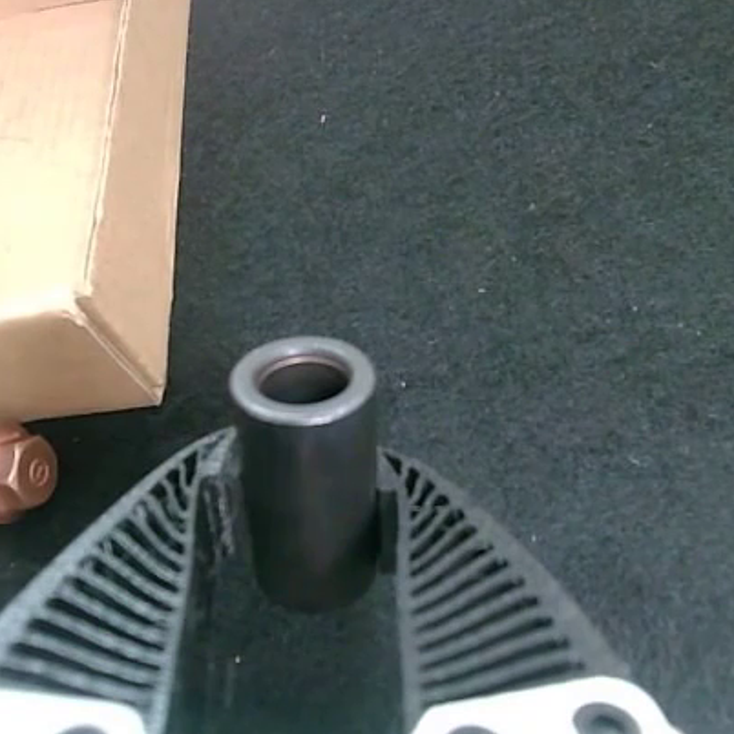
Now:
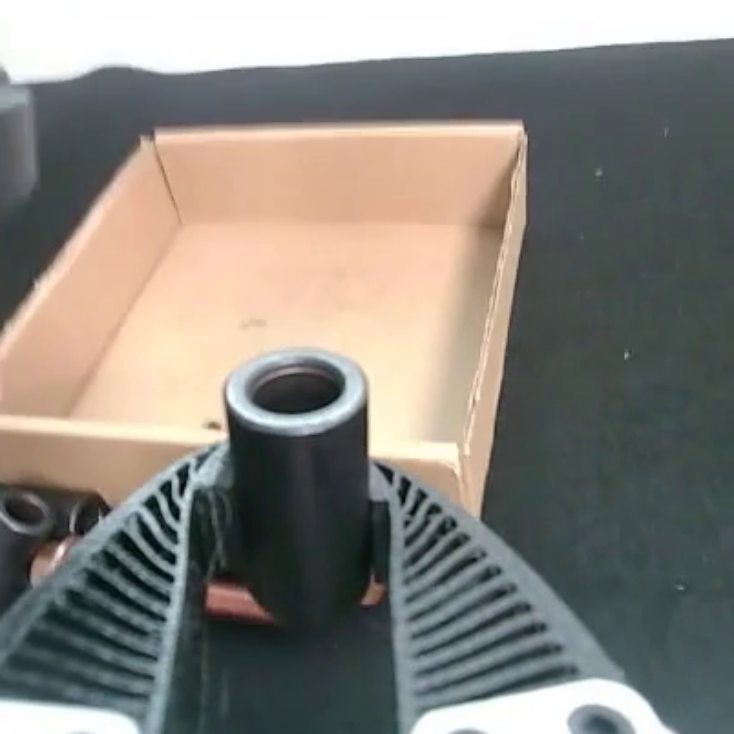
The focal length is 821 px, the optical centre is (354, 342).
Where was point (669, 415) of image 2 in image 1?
[375, 180]
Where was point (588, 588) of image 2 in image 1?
hidden
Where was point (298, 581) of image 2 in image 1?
on the gripper
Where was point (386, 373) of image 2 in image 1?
[38, 214]
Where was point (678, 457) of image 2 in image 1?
[389, 229]
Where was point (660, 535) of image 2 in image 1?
[375, 328]
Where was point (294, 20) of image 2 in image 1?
out of view
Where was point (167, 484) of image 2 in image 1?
on the gripper
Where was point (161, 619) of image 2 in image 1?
on the gripper
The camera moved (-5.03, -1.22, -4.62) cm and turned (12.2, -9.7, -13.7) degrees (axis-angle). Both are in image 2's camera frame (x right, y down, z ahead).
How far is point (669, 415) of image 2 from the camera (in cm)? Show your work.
Same point in image 1: (375, 180)
Lens distortion: small
Corrected for the turn = (375, 180) rotated by (-12.2, 9.7, 13.7) degrees = (531, 380)
Disparity in x = 531 - 669 = -138 px
Pixels from centre = 531 - 354 = 177 px
Depth = (focal length * move right - pixels from centre * move ahead) / disparity = (821 * (-5.03) - 177 * (-4.62)) / (-138) = (-4129.63 - (-817.74)) / (-138) = -3311.89 / (-138) = 24.0 cm
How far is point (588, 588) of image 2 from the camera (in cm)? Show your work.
Same point in image 1: hidden, so can't triangulate
Estimated depth ≈ 21.0 cm
